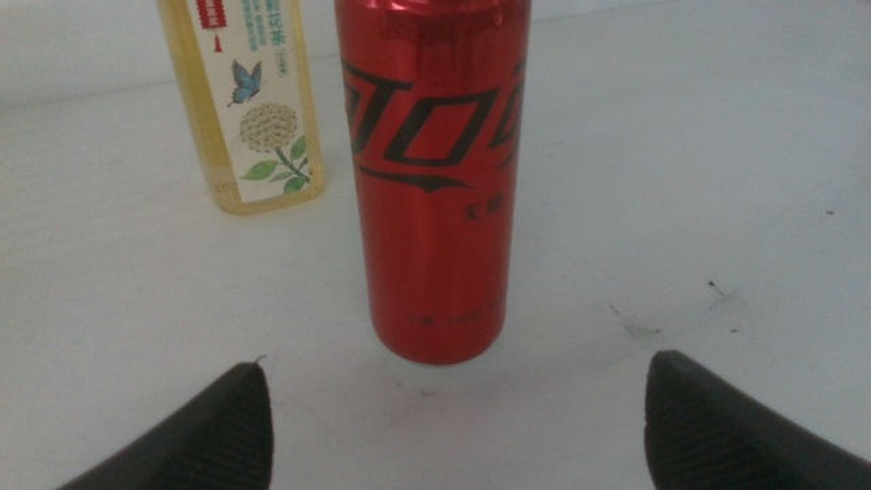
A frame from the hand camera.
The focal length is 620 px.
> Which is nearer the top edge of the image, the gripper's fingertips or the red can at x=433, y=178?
The red can at x=433, y=178.
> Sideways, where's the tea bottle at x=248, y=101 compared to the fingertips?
Left: 9 centimeters.
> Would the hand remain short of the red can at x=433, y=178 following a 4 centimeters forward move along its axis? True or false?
True.
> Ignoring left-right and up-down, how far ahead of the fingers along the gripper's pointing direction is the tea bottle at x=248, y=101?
20 centimeters.
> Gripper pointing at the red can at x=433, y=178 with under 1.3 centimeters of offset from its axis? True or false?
False.
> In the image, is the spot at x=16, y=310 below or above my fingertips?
Above.
